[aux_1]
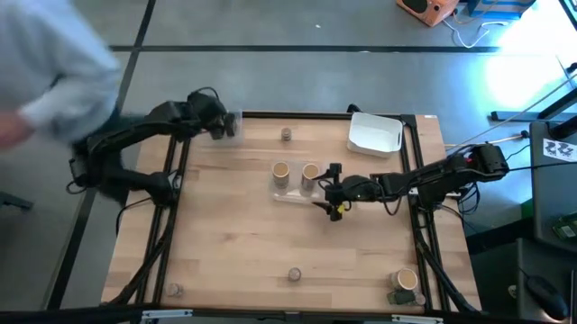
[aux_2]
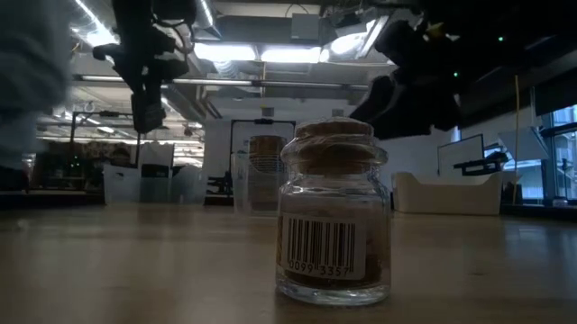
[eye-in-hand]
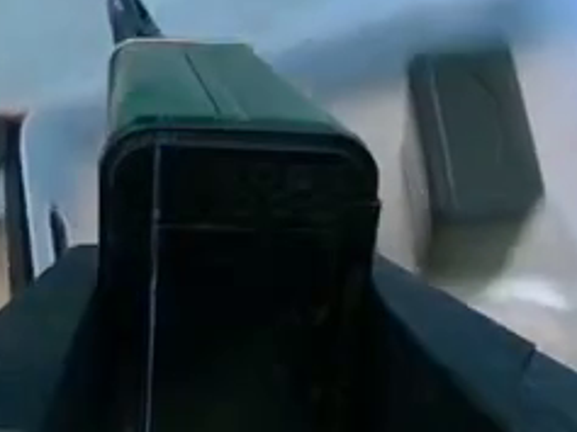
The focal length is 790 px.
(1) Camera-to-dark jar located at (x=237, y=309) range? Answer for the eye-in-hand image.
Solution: 8.8 cm.
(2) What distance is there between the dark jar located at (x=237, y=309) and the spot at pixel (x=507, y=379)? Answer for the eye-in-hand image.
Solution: 2.8 cm.
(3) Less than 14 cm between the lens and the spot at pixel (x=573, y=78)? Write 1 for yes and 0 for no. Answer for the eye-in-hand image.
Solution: 0
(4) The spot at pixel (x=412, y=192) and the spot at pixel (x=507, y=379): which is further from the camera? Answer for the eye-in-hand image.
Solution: The spot at pixel (x=412, y=192).
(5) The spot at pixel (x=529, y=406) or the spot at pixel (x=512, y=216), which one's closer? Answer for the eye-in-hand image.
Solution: The spot at pixel (x=529, y=406).
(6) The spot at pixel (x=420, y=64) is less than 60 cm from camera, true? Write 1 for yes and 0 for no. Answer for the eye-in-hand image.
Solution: 1
